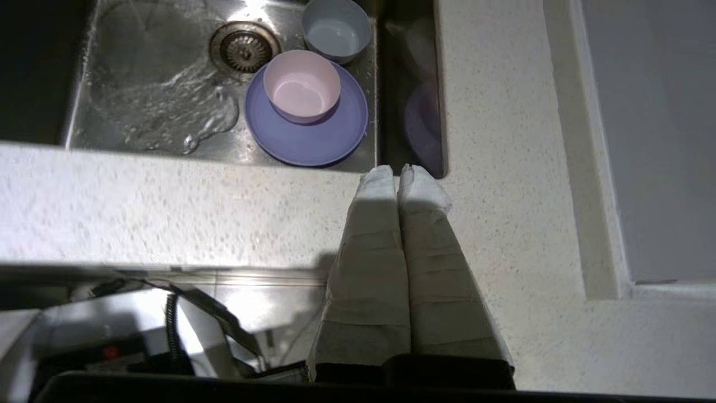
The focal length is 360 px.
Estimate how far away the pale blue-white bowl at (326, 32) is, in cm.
63.5
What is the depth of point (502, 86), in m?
0.44
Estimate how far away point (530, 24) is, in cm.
47.3
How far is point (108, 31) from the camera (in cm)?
57.2
